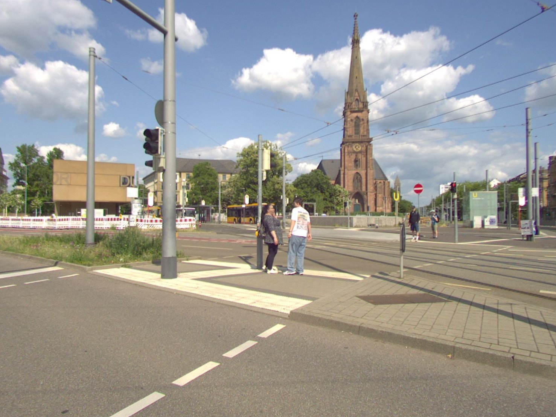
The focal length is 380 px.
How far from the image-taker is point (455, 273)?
9.27m

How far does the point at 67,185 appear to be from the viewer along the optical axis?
42690mm

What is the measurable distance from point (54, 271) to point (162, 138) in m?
4.48

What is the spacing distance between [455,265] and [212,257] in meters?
7.65

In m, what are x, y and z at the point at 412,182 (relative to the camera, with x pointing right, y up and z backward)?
(7.76, 1.46, -22.46)

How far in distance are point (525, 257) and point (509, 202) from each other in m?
30.7

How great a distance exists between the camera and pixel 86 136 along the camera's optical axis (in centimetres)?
1283

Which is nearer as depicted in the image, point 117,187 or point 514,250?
point 514,250

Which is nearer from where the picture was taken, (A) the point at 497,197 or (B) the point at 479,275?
(B) the point at 479,275

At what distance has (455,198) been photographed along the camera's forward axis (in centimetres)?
2007

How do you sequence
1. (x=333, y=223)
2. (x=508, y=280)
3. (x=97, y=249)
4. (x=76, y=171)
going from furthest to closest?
1. (x=333, y=223)
2. (x=76, y=171)
3. (x=97, y=249)
4. (x=508, y=280)

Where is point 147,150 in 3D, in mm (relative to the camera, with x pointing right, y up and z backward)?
(-2809, 1206, -7911)

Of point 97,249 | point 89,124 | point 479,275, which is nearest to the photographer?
point 479,275

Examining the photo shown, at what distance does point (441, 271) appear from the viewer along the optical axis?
9526 millimetres

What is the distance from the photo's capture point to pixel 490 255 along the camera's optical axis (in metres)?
13.8

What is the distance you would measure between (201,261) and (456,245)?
1268cm

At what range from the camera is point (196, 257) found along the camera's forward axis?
41.9 ft

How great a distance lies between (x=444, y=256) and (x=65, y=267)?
11.9 metres

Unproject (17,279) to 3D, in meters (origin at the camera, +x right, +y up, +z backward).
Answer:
(-5.82, -1.54, -8.03)

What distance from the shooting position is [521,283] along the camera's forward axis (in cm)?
787

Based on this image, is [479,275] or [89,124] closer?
[479,275]

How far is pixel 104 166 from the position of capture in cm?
4467

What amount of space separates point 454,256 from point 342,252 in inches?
153
